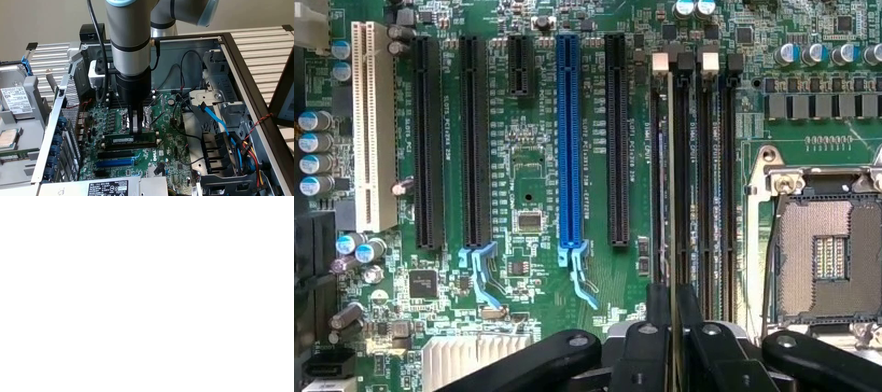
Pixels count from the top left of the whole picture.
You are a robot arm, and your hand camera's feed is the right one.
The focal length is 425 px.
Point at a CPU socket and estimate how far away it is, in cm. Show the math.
Pixel: (829, 252)
Opposite edges: (829, 323), (830, 195)
Size in the image = sqrt((830 - 829)^2 + (323 - 195)^2) = 128 px
Physical size ≈ 5.8 cm
Depth = focal length * physical size / size in the image = 425 * 5.8 / 128 = 19.3 cm
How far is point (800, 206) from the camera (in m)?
0.190
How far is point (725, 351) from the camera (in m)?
0.092
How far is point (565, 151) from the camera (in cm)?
18.0
